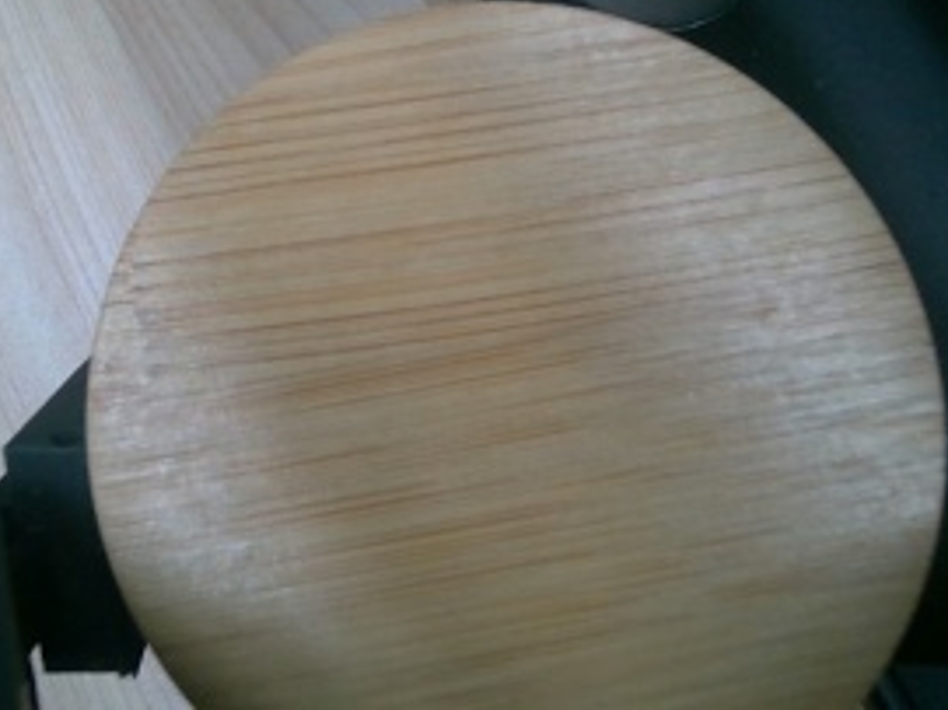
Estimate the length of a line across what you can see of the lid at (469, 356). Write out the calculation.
Real span ≈ 6.0 cm
Edge pixels: (96, 356), (932, 356)
Span in pixels = 932 - 96 = 836 px
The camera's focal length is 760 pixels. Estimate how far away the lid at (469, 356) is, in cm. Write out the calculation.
Distance = focal length * real span / span in pixels = 760 * 6.0 / 836 = 5.5 cm
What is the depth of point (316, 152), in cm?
5.6
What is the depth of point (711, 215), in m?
0.055
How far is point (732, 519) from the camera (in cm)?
5.2
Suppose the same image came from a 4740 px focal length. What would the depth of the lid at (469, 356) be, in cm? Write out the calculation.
Distance = focal length * real span / span in pixels = 4740 * 6.0 / 836 = 34.0 cm
